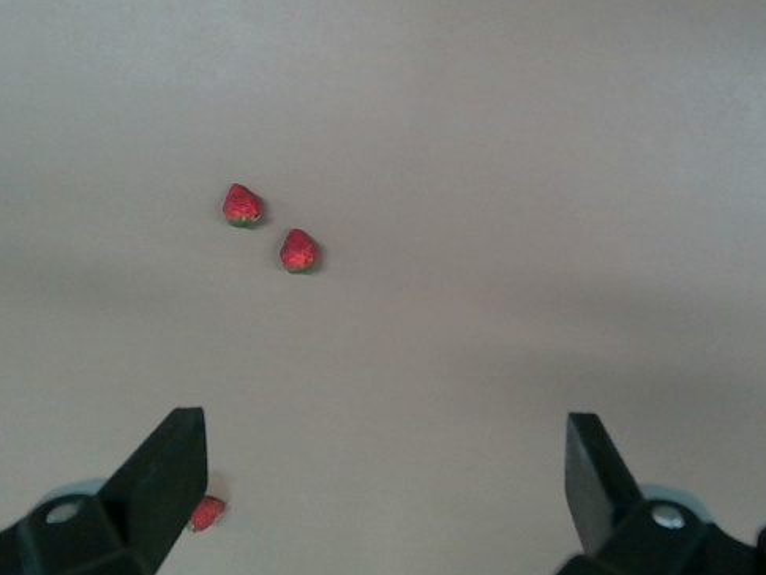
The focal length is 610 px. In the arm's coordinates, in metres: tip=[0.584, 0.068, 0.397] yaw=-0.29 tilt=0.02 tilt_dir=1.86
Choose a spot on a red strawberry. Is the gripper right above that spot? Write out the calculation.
Red strawberry: at (299, 253)
Going straight down, the gripper lands at: (421, 224)
Offset right in the image ≈ -0.107 m
Offset up in the image ≈ -0.022 m
Image right, in the arm's axes = (cos(yaw), sin(yaw)) = (cos(-0.29), sin(-0.29)) = (0.958, -0.286)
Image up, in the arm's axes = (-sin(yaw), cos(yaw)) = (0.286, 0.958)
Move = offset right × image right + offset up × image up = -0.107 × (0.958, -0.286) + (-0.022) × (0.286, 0.958) = (-0.109, 0.010) m
Goal = tip + move = (0.584, 0.068) + (-0.109, 0.010) = (0.475, 0.078) m
Length of the move = √((-0.109)² + 0.010²) = 0.109 m
Lined up (within 0.02 m)? 0.109 ≥ 0.02, so no
